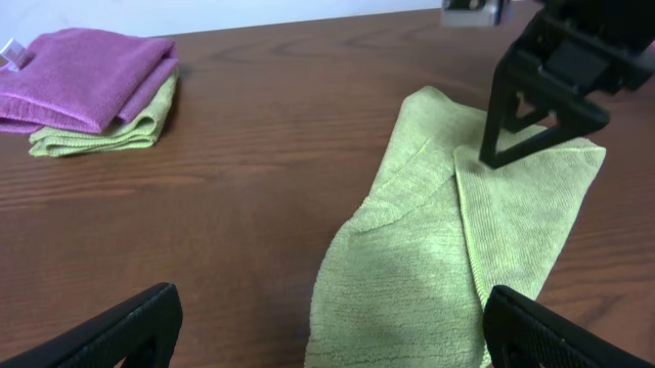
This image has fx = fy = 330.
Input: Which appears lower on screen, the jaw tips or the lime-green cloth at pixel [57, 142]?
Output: the jaw tips
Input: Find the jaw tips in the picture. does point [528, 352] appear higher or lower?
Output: lower
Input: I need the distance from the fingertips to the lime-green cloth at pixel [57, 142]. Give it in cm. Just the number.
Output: 34.9
